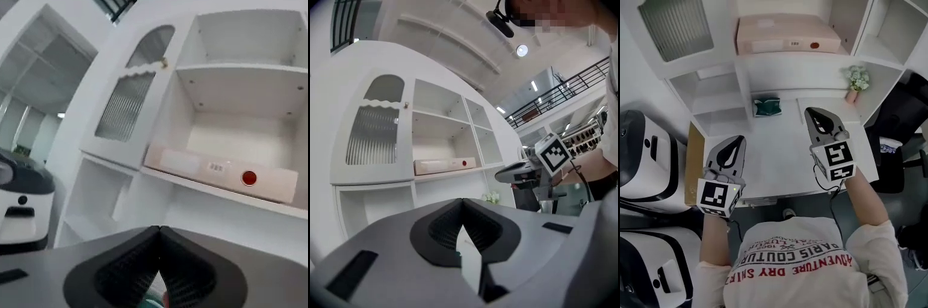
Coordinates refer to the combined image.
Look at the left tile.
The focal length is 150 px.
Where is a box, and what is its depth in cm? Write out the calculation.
Location: (225, 172)
Edges: (217, 187), (223, 158)
Size in the image = sqrt((223 - 217)**2 + (187 - 158)**2) = 30 px
Real size ~ 5.5 cm
Distance from the camera = focal length * real size / size in the image = 150 * 5.5 / 30 = 27.5 cm
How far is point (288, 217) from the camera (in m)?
0.36
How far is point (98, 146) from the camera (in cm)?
45.3
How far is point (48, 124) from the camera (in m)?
5.06
